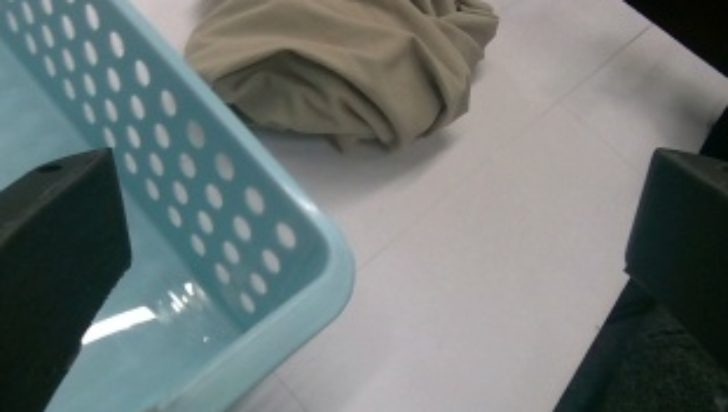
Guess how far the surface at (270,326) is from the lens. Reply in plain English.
Roughly 120 millimetres.

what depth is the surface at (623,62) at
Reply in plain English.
471 millimetres from the camera.

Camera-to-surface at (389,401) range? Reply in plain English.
Maybe 208 millimetres.

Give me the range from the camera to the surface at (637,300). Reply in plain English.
The surface at (637,300) sits about 301 millimetres away.

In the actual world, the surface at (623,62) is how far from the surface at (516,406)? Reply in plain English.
368 millimetres or so.

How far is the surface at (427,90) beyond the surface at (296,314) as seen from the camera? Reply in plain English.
138 millimetres more distance.

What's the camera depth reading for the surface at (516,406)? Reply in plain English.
230 millimetres, roughly.

